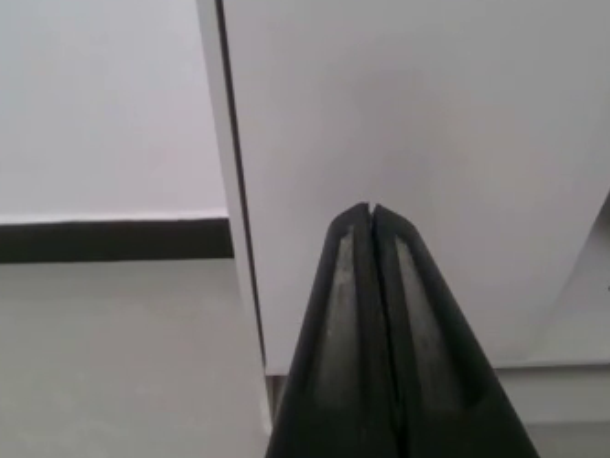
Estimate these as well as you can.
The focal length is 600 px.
Question: Let me know the depth of pixel column 453, row 123. No need to be exact.
Answer: Roughly 28 cm.

Question: Is pixel column 26, row 427 at a shallower depth than pixel column 259, row 228? Reply YES or NO.
Answer: NO

Question: I need to know which of pixel column 587, row 215 and pixel column 508, row 101 is farther from the camera.
Answer: Probably pixel column 587, row 215.

Question: Checking: how far is pixel column 26, row 240 from my camera right now? No need to be exact.
Answer: It's about 62 cm away.

Question: Say the depth of pixel column 41, row 187. No need to be exact.
Answer: Around 58 cm.

Question: How far do you reckon pixel column 26, row 427 is from pixel column 508, row 101? No need to be exact.
Answer: Roughly 49 cm.

